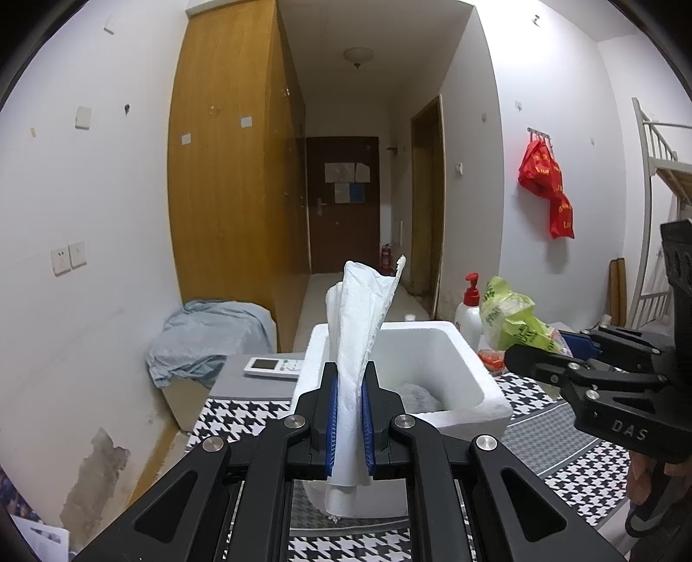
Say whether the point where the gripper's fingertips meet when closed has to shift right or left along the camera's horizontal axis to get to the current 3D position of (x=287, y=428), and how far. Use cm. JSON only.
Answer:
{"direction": "left", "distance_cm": 1.9}

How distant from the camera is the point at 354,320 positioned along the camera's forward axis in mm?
127

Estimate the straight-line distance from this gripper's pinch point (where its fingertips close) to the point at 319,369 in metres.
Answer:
0.117

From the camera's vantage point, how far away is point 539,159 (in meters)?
1.028

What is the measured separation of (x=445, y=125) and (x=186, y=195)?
1.923 m

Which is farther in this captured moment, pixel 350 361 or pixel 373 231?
pixel 373 231

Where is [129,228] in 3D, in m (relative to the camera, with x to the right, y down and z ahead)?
(-0.973, -0.323, 0.859)

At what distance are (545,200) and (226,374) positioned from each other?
1.771m

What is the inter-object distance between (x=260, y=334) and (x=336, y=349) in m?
1.247

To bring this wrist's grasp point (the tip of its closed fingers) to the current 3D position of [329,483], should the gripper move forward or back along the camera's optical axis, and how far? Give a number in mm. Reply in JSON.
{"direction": "back", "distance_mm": 43}

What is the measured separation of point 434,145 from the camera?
6.709 feet

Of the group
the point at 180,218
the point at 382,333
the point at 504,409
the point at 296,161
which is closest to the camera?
the point at 504,409

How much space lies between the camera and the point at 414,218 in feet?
8.954

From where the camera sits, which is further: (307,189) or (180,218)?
(307,189)

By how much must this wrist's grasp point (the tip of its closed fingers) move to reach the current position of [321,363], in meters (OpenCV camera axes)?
(-0.025, 0.026, 0.123)

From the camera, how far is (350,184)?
3561mm

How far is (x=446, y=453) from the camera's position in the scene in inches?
2.48

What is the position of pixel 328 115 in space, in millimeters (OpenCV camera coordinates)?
(-288, -2670, 3162)

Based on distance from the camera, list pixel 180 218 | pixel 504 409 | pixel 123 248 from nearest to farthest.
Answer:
pixel 504 409, pixel 123 248, pixel 180 218

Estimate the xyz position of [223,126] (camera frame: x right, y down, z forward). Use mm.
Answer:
(-647, -909, 1058)

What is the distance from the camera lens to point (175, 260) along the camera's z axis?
1290 mm

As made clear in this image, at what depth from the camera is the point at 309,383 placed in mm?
220

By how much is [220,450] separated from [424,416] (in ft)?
0.491

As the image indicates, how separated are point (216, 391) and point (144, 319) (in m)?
0.914

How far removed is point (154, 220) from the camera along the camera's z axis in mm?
1050

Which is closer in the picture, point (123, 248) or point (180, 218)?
point (123, 248)

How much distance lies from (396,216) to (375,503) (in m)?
3.572
